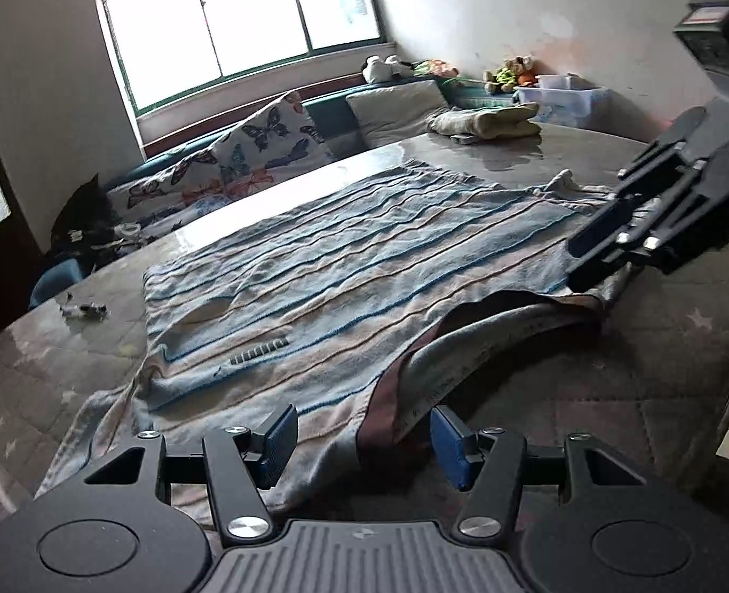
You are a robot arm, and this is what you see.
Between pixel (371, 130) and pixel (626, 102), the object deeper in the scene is pixel (371, 130).
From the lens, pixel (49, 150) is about 1.5 m away.
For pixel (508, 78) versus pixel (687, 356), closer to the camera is pixel (687, 356).
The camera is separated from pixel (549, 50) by 1.7 m.
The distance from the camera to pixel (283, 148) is 1.9 m.
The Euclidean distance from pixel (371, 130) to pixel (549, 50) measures 1.1 m.
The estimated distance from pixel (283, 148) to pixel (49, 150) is 1.3 m.
